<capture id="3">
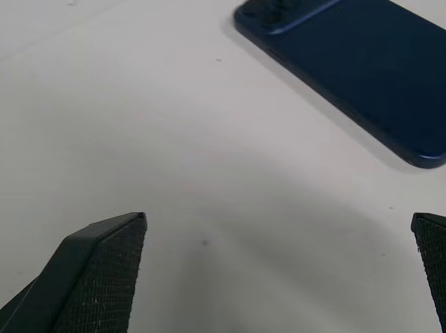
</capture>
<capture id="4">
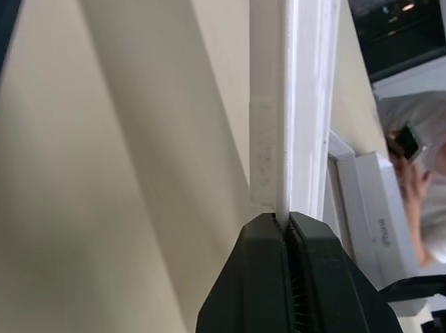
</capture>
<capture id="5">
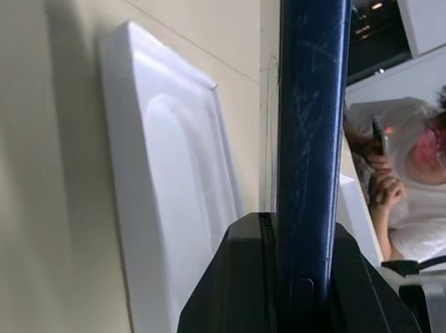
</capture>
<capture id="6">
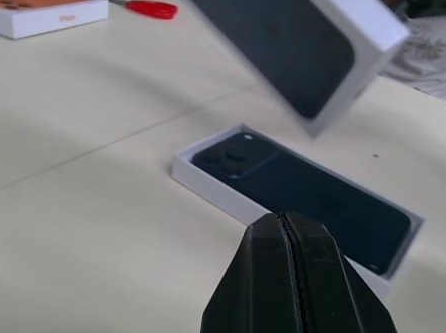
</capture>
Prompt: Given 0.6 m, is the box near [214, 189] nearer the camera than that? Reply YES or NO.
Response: YES

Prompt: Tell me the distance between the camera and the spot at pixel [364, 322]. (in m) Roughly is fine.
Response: approximately 0.06 m

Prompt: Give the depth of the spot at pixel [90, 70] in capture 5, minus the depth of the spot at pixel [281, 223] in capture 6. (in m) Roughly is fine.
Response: 0.14 m

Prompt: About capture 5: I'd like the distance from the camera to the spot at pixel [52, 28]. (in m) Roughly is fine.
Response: approximately 0.21 m

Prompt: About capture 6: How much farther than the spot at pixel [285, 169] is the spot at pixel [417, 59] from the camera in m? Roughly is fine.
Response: approximately 0.62 m

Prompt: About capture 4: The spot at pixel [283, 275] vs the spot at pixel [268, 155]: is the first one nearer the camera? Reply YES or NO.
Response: YES

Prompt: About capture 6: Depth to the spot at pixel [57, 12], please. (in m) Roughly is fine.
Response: approximately 0.54 m

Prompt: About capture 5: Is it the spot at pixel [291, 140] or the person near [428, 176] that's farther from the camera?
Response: the person near [428, 176]

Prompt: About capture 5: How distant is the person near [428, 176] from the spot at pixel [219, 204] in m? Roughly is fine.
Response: approximately 0.84 m

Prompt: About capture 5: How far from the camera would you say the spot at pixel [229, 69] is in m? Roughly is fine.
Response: approximately 0.40 m

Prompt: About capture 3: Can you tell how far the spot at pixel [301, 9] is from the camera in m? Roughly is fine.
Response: approximately 0.23 m

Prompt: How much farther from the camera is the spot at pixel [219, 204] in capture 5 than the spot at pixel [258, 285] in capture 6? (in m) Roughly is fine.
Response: 0.22 m

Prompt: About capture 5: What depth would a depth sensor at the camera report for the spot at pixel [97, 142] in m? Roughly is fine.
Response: approximately 0.21 m

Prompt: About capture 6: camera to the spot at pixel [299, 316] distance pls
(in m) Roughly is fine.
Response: approximately 0.06 m

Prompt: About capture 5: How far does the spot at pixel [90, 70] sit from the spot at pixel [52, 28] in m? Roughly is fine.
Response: approximately 0.03 m

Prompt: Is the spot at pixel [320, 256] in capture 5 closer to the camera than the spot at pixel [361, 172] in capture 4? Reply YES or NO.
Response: YES

